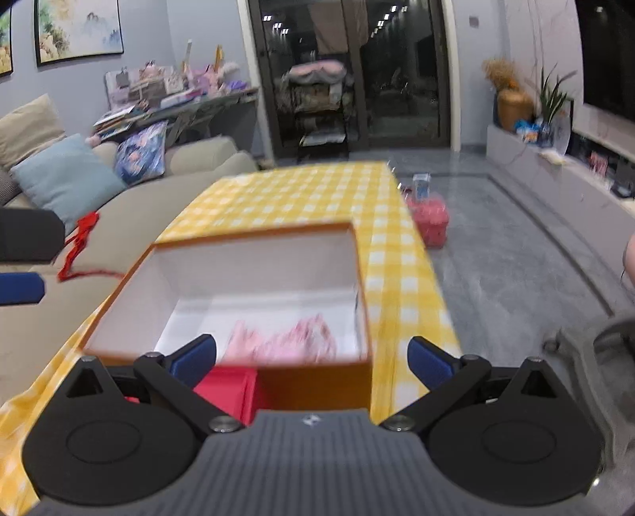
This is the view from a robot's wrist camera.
Prompt: Does the beige sofa at column 131, row 199 appear deeper in the image than the red cloth at column 79, row 242?
Response: yes

Prompt: Does pixel column 203, row 64 appear deeper in the image than the red basket at column 431, row 218?
Response: yes

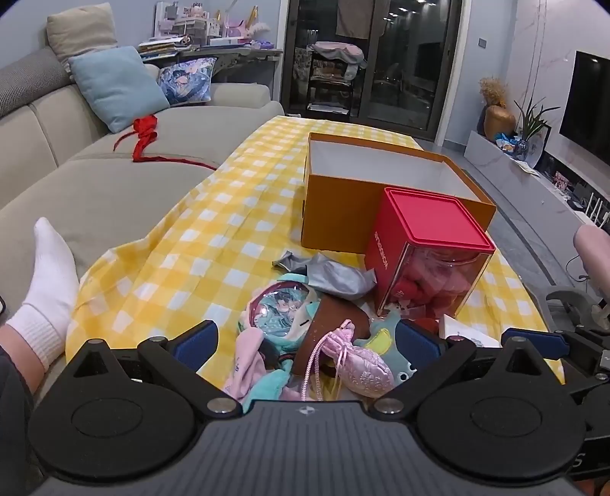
Prompt: Does the red ribbon at column 145, row 134 appear deeper in the image than the yellow checked cloth at column 199, row 237?
Response: yes

Prompt: Does the sofa at column 95, row 183 appear deeper in the image than pixel column 201, row 164?
Response: no

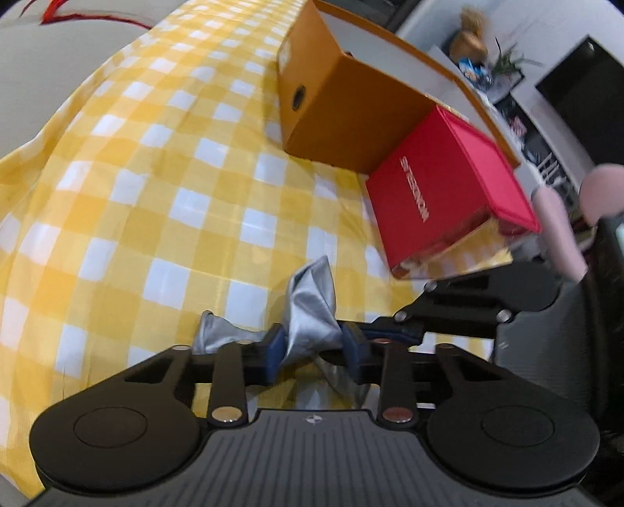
Prompt: Does the orange cardboard box at column 343, row 117 appear deeper in the image than pixel column 330, row 148?
Response: no

Prompt: Does the red rigid box at column 441, row 195 appear deeper in the image than pixel column 297, row 188?
Response: no

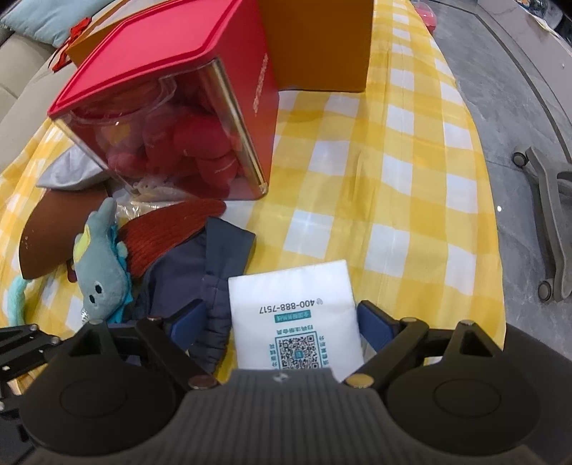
Prompt: Does the navy cloth at column 200, row 283 appear deeper in the image than the white tissue pack at column 297, row 311?
Response: yes

